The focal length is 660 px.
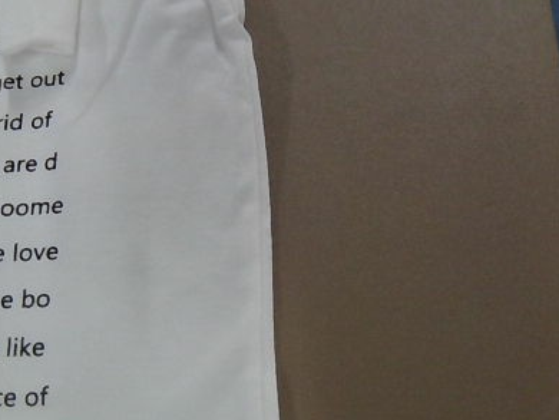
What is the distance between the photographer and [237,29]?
1.064 feet

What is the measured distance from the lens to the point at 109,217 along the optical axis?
31.0 centimetres

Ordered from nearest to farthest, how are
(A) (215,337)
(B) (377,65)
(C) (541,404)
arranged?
(C) (541,404)
(A) (215,337)
(B) (377,65)

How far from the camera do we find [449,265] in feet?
0.927

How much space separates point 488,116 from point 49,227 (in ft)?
0.683

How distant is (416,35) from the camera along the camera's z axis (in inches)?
12.37

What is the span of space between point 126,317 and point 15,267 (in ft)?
0.202

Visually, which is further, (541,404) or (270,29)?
(270,29)

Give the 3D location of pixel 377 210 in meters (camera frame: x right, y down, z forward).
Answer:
(0.043, 0.000, 0.294)

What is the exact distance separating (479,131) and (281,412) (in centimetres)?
15.0

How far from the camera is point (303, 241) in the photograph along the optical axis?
0.295 meters

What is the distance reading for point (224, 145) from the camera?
0.310 m

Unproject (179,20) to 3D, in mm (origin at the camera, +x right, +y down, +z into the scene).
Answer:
(-49, -93, 331)

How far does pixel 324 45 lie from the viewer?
0.320m

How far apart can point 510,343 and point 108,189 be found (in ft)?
0.631

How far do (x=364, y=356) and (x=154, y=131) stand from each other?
144 mm

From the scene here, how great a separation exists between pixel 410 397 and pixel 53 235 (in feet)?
0.586

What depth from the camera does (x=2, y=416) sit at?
29.2 centimetres

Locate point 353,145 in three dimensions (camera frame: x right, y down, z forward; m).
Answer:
(0.033, -0.029, 0.304)

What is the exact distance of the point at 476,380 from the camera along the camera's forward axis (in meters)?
0.268

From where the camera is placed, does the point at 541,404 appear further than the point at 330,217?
No

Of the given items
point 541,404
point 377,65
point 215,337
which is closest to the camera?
point 541,404
